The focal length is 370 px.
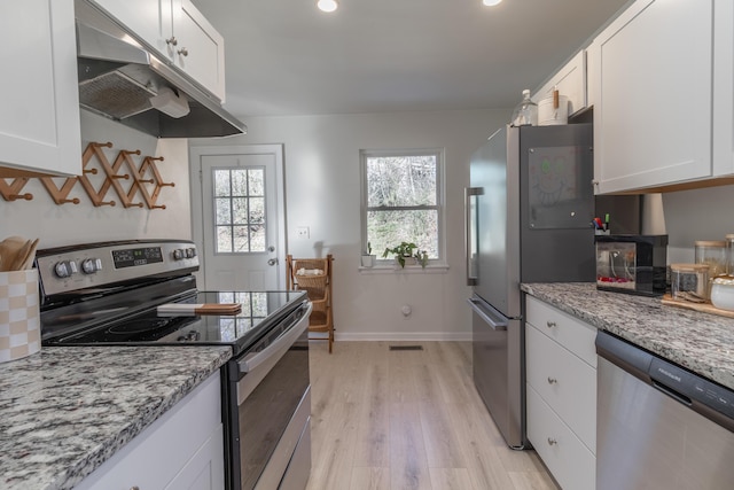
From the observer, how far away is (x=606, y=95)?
1576mm

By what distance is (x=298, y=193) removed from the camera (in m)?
3.67

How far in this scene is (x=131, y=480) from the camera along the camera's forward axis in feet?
1.88

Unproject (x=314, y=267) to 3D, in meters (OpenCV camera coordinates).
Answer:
(-0.49, 0.22, 3.46)

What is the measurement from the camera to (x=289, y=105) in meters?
3.32

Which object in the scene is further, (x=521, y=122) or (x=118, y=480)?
(x=521, y=122)

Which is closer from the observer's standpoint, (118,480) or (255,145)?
(118,480)

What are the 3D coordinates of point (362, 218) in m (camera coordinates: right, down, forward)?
(-0.04, -0.27, 3.70)

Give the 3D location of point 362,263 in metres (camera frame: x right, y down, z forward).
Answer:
(-0.04, 0.18, 3.65)

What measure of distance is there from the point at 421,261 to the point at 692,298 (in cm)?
239

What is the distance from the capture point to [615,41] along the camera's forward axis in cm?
150

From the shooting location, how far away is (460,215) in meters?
3.59

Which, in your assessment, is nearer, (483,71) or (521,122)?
(521,122)

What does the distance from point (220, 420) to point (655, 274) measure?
1.63 m

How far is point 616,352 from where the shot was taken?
3.53ft

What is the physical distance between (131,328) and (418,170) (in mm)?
3043

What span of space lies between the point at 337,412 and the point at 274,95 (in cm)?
251

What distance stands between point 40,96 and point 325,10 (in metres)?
1.53

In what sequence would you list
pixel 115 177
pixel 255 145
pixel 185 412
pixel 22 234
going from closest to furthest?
pixel 185 412, pixel 22 234, pixel 115 177, pixel 255 145

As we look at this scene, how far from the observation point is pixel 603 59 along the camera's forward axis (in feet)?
5.22

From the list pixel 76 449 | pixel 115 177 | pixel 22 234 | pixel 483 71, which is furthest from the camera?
pixel 483 71

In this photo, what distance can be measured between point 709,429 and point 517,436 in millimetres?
1202

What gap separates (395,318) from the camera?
3666 millimetres
